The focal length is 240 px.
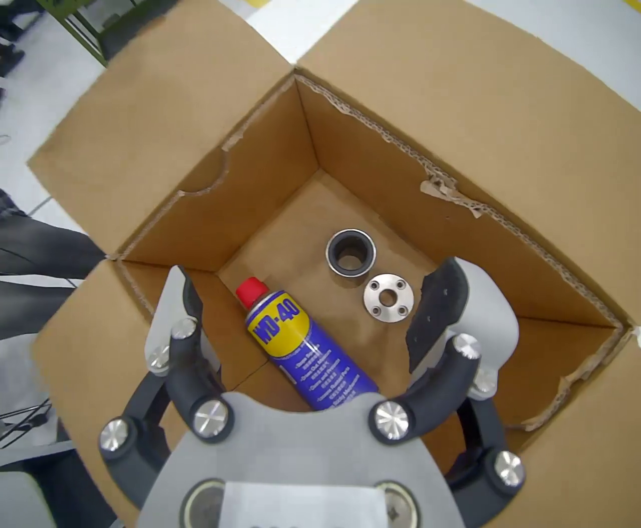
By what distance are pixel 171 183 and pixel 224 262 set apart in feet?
0.514

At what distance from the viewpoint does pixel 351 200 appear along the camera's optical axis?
32.7 cm

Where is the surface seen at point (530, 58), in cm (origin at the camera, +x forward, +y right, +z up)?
(14.8, 15.8, 14.0)

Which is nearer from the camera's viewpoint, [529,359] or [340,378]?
[529,359]

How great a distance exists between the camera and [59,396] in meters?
0.185

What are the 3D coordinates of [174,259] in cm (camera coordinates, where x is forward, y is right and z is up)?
(26.0, -14.6, -0.5)

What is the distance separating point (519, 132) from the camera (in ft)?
0.482

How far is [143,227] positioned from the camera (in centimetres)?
20.7

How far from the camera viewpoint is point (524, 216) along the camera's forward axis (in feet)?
0.464

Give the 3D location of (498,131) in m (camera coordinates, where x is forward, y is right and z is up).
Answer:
(0.150, 0.127, 0.083)

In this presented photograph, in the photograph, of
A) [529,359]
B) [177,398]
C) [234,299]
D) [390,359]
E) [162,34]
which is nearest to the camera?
[177,398]

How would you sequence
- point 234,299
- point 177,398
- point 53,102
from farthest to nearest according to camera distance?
point 53,102, point 234,299, point 177,398

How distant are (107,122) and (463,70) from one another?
0.952 feet

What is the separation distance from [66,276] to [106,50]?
1.185m

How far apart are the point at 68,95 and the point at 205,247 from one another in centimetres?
195.1

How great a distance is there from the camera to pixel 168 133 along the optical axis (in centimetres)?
20.0

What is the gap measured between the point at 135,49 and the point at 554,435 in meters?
0.420

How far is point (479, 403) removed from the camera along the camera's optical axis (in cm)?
7.0

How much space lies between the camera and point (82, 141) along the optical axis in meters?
0.201

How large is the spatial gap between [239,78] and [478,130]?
19.2 cm

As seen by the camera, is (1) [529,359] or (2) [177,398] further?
(1) [529,359]

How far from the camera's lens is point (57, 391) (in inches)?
7.35
